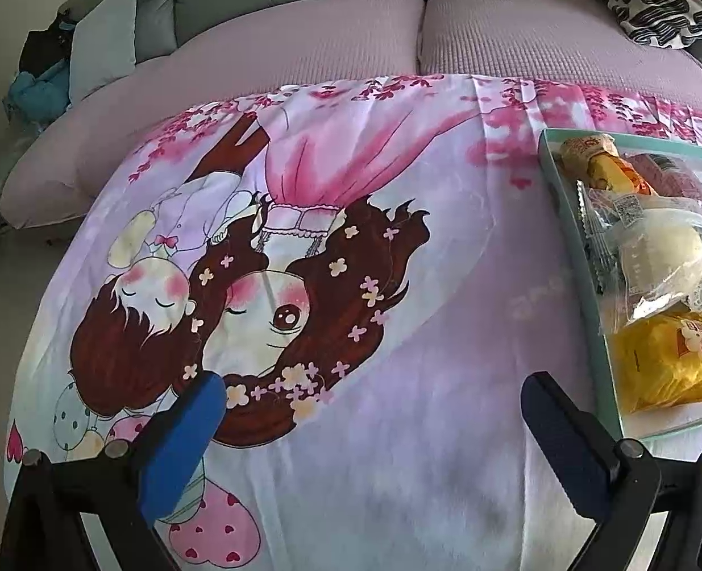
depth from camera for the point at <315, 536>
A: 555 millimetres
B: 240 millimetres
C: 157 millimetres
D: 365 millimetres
C: 157 millimetres
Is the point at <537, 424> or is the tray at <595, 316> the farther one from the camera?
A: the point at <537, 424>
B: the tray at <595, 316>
B: the tray at <595, 316>
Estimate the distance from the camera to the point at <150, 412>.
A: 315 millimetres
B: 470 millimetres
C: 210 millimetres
C: 210 millimetres
